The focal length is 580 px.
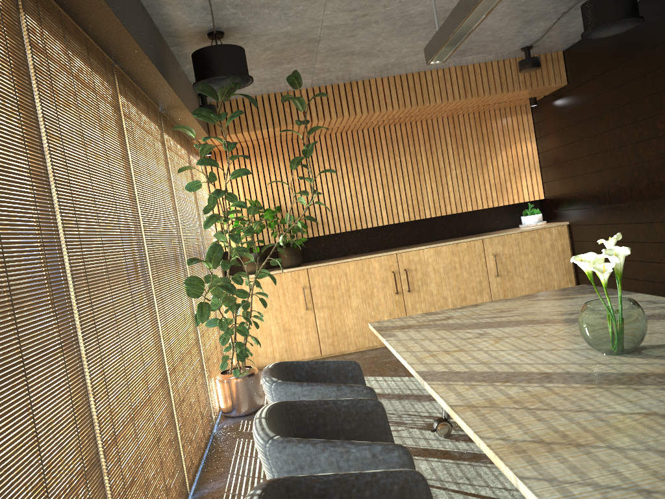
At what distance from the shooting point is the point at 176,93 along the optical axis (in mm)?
4946

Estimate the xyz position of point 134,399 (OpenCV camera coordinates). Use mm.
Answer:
(-1089, 822, 3161)

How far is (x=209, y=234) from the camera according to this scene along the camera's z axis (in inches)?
295

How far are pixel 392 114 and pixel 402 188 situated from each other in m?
1.28

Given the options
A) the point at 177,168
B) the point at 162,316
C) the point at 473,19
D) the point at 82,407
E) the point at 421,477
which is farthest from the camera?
the point at 177,168

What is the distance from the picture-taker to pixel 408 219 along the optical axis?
848cm

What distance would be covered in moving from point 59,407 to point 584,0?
5703 mm

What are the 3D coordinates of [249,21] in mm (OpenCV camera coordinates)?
(-681, -1863, 4701)

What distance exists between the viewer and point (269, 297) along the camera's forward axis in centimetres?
774

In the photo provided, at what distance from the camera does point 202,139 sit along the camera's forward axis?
4896 mm

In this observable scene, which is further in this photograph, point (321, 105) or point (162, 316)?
point (321, 105)

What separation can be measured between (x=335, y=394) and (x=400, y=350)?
52cm

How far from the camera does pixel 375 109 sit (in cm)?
726

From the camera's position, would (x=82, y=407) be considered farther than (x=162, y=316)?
No

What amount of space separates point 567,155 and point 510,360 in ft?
18.8

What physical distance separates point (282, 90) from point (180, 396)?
4199 mm

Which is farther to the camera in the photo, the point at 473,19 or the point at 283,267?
the point at 283,267

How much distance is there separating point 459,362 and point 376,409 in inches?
19.5

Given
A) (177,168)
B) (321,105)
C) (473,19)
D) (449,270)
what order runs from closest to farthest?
(473,19) → (177,168) → (321,105) → (449,270)

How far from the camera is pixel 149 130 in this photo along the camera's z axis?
4.77 metres

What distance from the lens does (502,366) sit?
2.78 meters

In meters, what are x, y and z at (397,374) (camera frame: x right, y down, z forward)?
(0.72, 1.39, 6.39)

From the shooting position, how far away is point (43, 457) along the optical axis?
202 cm
